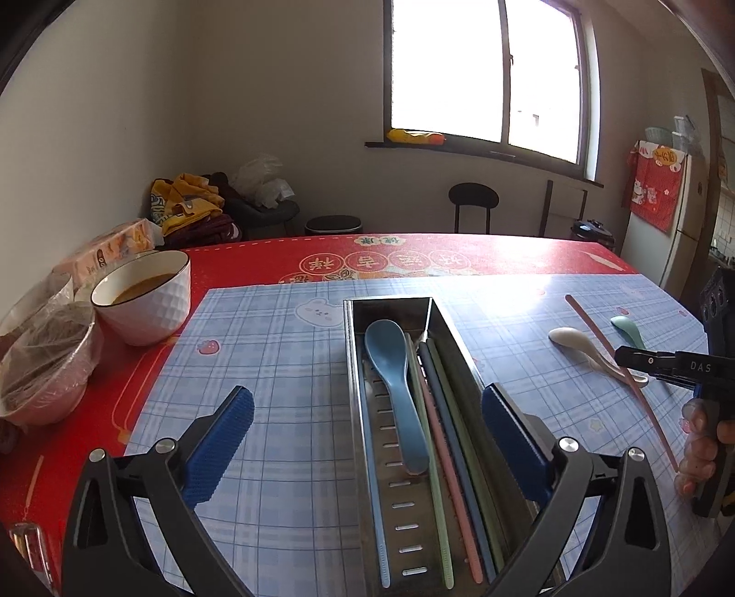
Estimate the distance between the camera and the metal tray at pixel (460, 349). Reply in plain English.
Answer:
The metal tray at pixel (460, 349) appears at a camera distance of 214 mm.
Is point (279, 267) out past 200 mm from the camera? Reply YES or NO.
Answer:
YES
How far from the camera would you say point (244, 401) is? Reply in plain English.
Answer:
As far as I can tell, point (244, 401) is 98 mm from the camera.
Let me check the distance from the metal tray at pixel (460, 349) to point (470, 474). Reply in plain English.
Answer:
The vector from the metal tray at pixel (460, 349) to point (470, 474) has a length of 97 mm.
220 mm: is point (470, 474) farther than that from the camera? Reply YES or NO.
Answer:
NO
